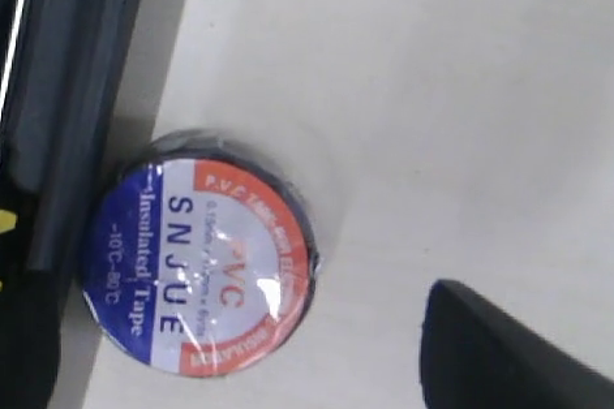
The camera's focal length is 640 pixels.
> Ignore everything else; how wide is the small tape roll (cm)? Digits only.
5.1
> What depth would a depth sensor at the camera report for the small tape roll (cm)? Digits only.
13.8
